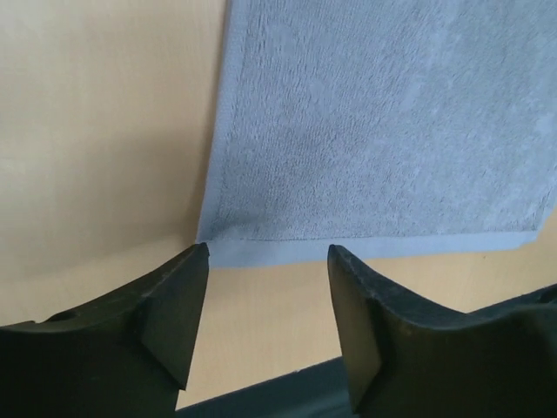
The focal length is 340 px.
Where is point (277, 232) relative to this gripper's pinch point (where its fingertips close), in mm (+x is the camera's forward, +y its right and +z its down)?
(40, 4, -6)

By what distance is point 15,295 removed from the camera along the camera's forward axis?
0.16m

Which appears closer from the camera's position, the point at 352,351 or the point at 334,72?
the point at 352,351

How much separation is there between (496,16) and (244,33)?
5.24 inches

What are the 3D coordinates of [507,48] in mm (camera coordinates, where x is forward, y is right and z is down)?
(185, 124, -91)

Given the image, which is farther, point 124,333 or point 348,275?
point 348,275

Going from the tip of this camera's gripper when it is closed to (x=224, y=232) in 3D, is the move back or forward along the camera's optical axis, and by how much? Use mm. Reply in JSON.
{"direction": "forward", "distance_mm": 29}

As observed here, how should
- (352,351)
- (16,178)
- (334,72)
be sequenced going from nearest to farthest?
(352,351), (16,178), (334,72)

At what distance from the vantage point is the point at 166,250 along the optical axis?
6.78 inches

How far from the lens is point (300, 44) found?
0.485 feet

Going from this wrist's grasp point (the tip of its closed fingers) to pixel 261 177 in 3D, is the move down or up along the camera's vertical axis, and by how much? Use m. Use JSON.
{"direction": "up", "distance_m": 0.035}

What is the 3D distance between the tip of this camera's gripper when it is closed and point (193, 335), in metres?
0.04

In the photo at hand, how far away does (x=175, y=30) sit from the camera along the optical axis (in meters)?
0.13

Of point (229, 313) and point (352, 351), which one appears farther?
point (229, 313)

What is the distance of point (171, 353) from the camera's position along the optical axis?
0.10 meters

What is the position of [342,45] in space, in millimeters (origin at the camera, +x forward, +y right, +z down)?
(154, 28, -76)

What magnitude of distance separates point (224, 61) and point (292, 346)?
0.19 meters

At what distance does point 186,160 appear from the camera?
15.6 cm

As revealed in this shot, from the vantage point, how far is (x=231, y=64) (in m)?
0.14

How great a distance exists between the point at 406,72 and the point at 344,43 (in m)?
0.04

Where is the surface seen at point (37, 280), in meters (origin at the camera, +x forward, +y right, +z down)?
(0.156, -0.113, 0.031)

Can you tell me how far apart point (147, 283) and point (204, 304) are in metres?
0.10

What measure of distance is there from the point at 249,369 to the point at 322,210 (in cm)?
12.5

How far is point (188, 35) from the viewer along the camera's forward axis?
0.13 metres

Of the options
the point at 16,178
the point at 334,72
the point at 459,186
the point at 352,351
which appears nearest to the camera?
the point at 352,351

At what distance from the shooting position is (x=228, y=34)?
13.7cm

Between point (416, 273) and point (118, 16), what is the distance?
233 mm
